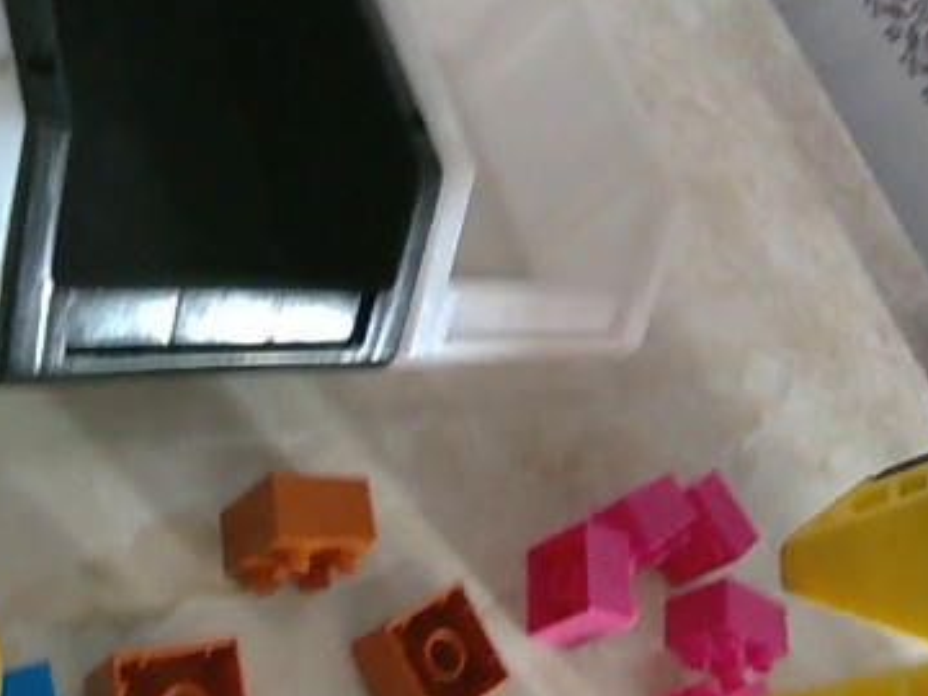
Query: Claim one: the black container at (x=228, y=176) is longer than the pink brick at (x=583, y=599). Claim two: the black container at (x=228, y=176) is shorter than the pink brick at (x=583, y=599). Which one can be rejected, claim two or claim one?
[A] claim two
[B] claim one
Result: [A]
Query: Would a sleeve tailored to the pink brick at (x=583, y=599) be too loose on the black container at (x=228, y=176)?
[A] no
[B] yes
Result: [A]
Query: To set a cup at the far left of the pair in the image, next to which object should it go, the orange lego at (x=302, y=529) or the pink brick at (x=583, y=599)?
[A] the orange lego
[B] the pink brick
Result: [A]
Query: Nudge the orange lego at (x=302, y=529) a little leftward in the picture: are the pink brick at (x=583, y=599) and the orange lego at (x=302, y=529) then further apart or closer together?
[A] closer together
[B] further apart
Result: [B]
